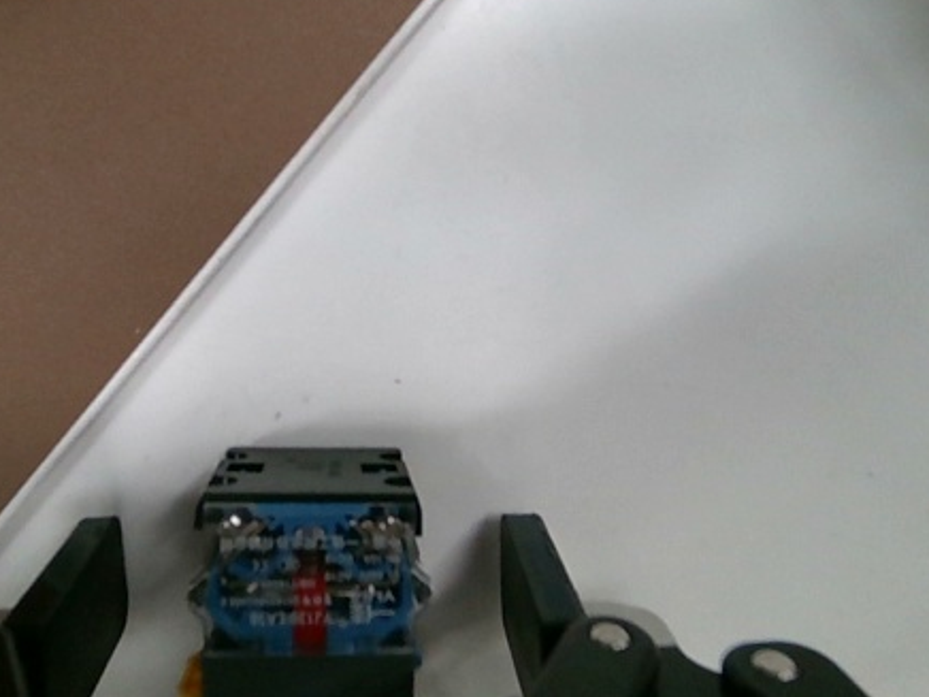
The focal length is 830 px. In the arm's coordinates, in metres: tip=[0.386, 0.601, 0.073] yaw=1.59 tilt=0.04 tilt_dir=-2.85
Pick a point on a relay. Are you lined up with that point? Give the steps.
Relay: pixel (312, 585)
Going straight down, the gripper lands at: (310, 544)
Offset right in the picture ≈ 0.002 m
Offset up in the picture ≈ 0.008 m (measured in the arm's xy plane; from this camera angle, the point appears below the landing spot)
Picture right, in the arm's axes = (cos(yaw), sin(yaw)) = (cos(1.59), sin(1.59)) = (-0.019, 1.000)
Picture up, in the arm's axes = (-sin(yaw), cos(yaw)) = (-1.000, -0.019)
Move = offset right · picture right + offset up · picture up = 0.002 · (-0.019, 1.000) + 0.008 · (-1.000, -0.019) = (-0.008, 0.002) m
Goal = tip + move = (0.386, 0.601) + (-0.008, 0.002) = (0.378, 0.603) m
Distance to move = √((-0.008)² + 0.002²) = 0.008 m
Lined up (within 0.02 m)? 0.008 < 0.02, so yes
